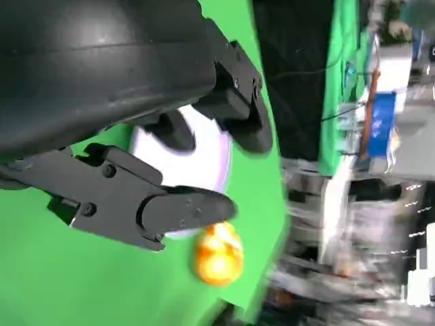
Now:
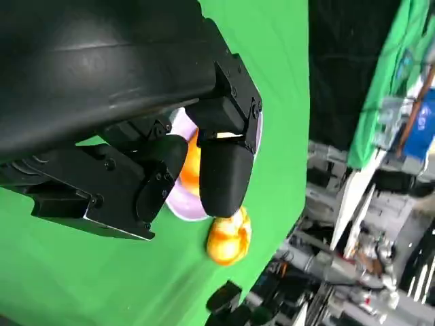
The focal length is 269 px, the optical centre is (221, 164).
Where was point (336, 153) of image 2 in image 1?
[306, 164]
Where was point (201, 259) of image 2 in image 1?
[189, 282]
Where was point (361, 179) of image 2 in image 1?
[335, 187]
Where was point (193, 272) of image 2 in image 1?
[182, 297]
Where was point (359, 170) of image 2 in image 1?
[331, 178]
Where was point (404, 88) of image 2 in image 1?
[353, 97]
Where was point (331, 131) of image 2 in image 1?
[297, 144]
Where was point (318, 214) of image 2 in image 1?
[301, 234]
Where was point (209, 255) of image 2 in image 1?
[198, 276]
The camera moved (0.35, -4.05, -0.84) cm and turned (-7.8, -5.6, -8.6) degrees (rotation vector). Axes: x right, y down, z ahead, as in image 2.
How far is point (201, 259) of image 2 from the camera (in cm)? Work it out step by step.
In image 1: (189, 282)
Lens distortion: small
Without the rotation = (189, 282) rotated by (7.8, 5.6, 8.6) degrees = (203, 236)
Disparity in y = 236 - 259 = -23 px
Pixels from centre = 236 - 164 = 72 px
Depth = (focal length · move down - pixels from centre · move ahead) / disparity = (269 · (-4.05) - 72 · (-0.84)) / (-23) = (-1089.45 - (-60.48)) / (-23) = -1028.97 / (-23) = 44.7 cm
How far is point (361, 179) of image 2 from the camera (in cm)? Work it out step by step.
In image 1: (335, 187)
Lens distortion: small
Without the rotation = (335, 187) rotated by (7.8, 5.6, 8.6) degrees = (364, 170)
Disparity in y = 170 - 179 = -9 px, too small to triangulate
Depth by eye ≈ 154.7 cm
